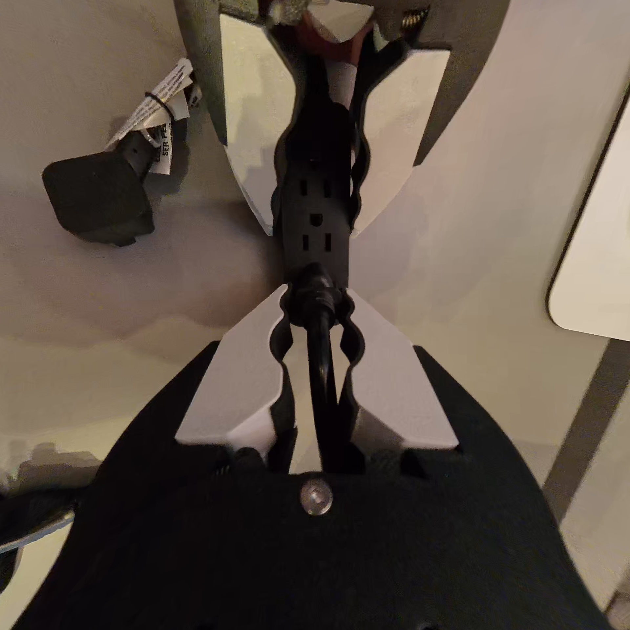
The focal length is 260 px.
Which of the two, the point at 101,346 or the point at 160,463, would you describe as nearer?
the point at 160,463

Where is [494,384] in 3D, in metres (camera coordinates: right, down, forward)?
(0.155, 0.060, 0.228)

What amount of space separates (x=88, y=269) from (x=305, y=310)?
0.142m

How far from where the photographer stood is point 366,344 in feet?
0.302

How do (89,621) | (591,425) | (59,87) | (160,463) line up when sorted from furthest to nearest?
1. (591,425)
2. (59,87)
3. (160,463)
4. (89,621)

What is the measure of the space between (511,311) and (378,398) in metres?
0.200

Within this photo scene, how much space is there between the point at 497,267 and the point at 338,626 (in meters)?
0.228

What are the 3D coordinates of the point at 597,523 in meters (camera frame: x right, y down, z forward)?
(0.319, 0.235, 0.298)

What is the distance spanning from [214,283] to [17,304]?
11.2cm

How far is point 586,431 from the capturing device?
260 millimetres

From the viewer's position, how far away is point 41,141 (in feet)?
0.456

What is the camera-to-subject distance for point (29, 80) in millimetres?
132

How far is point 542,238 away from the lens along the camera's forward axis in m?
0.201

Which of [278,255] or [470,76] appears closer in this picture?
[470,76]

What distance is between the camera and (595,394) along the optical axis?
24.9 cm

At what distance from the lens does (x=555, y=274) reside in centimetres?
21.1

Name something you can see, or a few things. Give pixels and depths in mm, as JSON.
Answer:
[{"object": "plug", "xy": [315, 286], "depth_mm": 127}]

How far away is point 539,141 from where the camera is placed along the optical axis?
182 millimetres
